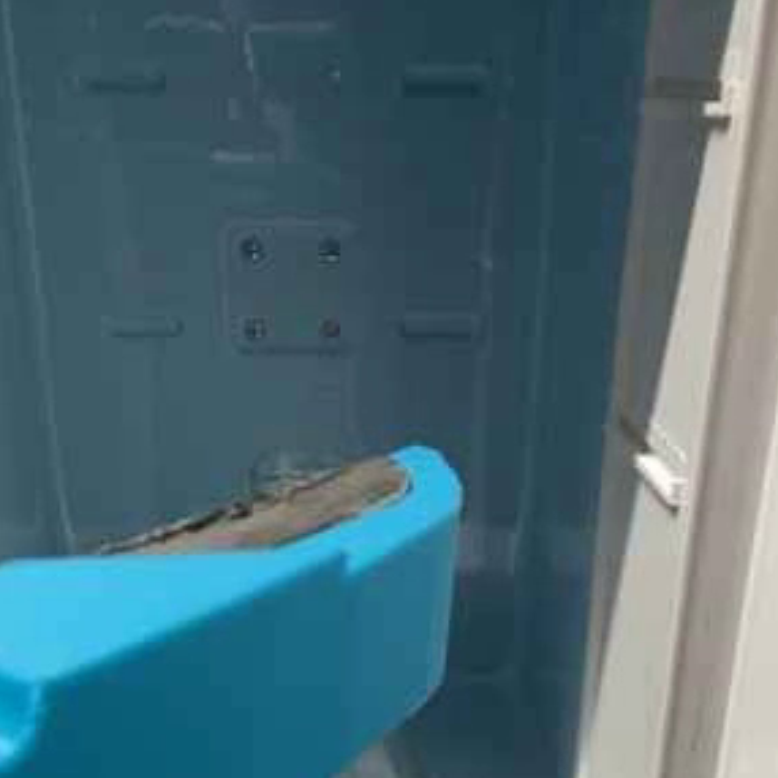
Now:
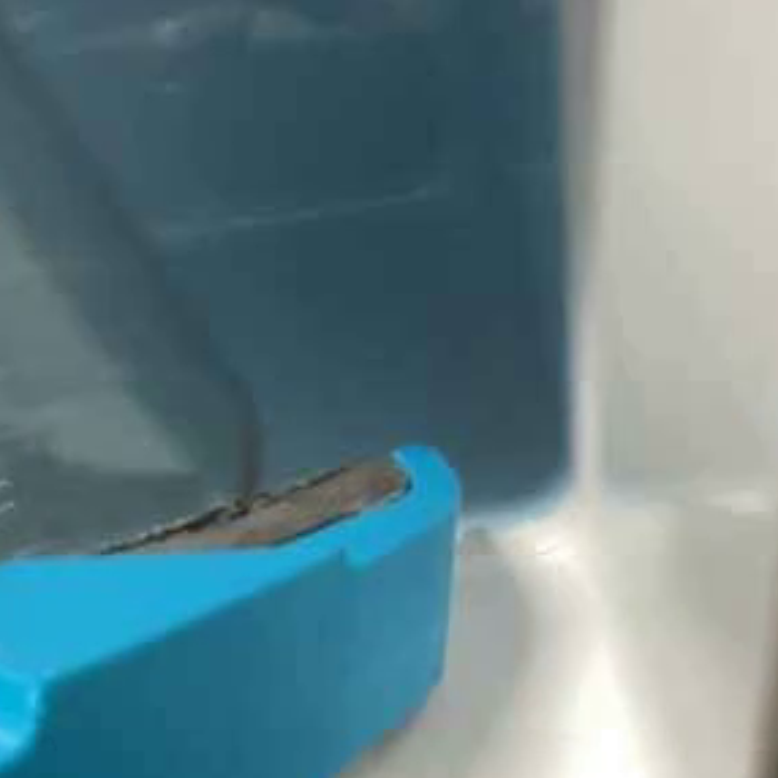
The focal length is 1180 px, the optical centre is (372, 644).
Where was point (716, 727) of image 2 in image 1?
out of view
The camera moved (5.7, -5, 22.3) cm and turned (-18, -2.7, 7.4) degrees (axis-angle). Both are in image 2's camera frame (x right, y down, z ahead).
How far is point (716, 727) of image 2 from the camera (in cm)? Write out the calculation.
Same point in image 1: out of view, so can't triangulate
Estimated depth ≈ 12.7 cm
